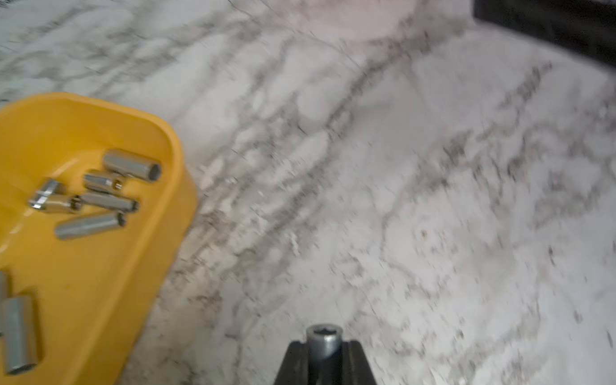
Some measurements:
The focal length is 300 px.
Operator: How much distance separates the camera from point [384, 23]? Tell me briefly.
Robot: In this image, the depth of point [384, 23] is roughly 33.4 centimetres.
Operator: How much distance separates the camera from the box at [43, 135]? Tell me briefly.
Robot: In this image, the depth of the box at [43, 135] is roughly 25.0 centimetres.
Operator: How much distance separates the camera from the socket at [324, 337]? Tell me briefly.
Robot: In this image, the depth of the socket at [324, 337] is roughly 8.4 centimetres.
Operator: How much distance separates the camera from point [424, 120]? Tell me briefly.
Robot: In this image, the depth of point [424, 120] is roughly 28.1 centimetres.
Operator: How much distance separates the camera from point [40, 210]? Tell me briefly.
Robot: In this image, the depth of point [40, 210] is roughly 25.1 centimetres.
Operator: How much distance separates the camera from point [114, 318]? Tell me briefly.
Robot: In this image, the depth of point [114, 318] is roughly 17.9 centimetres.
